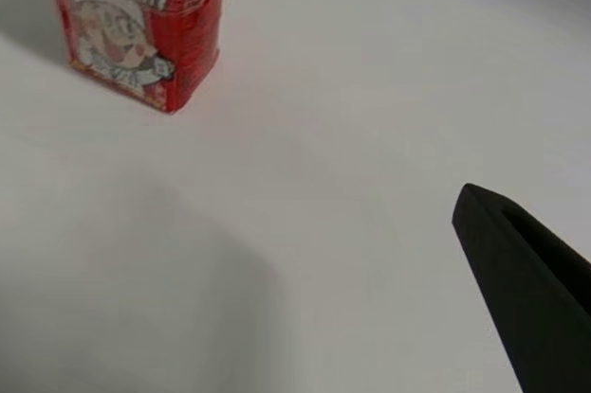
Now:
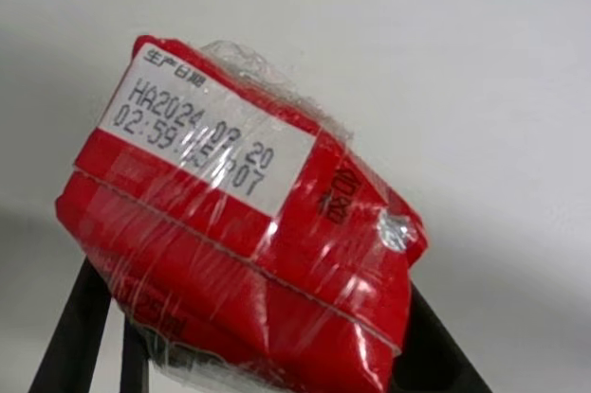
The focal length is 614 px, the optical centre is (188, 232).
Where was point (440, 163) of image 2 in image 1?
out of view
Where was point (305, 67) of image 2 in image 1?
out of view
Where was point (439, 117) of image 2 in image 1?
out of view
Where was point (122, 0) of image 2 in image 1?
out of view
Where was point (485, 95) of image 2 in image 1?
out of view
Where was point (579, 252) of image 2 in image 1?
out of view
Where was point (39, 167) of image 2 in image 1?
out of view
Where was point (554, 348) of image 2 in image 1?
out of view
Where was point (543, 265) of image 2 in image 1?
out of view
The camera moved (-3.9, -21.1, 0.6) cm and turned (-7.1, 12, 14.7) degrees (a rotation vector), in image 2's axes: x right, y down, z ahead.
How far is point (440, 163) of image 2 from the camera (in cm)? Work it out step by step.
Same point in image 1: out of view, so can't triangulate
Depth ≈ 26.2 cm
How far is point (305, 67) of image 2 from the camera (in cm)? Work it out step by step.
Same point in image 1: out of view, so can't triangulate
Depth ≈ 27.2 cm
